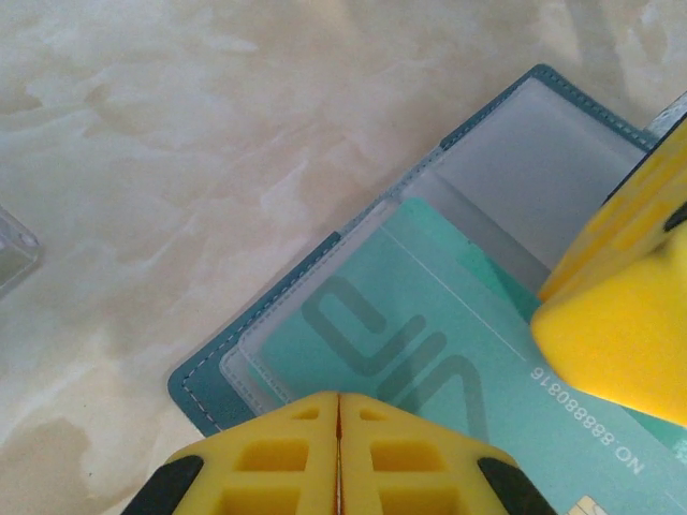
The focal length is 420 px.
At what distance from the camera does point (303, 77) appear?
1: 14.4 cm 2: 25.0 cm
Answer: 1
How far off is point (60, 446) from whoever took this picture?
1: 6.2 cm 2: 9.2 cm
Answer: 2
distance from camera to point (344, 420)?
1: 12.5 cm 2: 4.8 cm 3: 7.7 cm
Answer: 3
